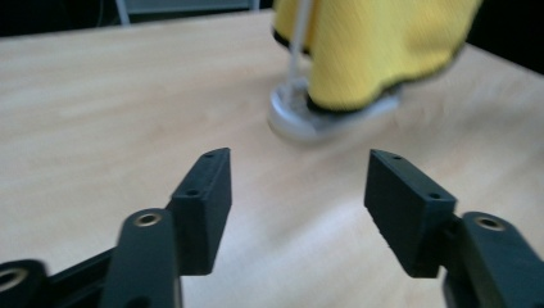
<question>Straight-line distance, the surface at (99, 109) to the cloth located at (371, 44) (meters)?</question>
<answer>0.250 m</answer>
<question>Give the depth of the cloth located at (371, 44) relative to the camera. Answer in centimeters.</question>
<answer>20.0 cm</answer>
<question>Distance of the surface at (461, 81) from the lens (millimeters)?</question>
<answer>402 mm</answer>
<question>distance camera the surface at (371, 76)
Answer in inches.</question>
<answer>8.3 in</answer>
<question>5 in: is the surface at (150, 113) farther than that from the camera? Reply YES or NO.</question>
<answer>YES</answer>
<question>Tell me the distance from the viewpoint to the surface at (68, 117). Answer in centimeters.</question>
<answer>25.4 cm</answer>
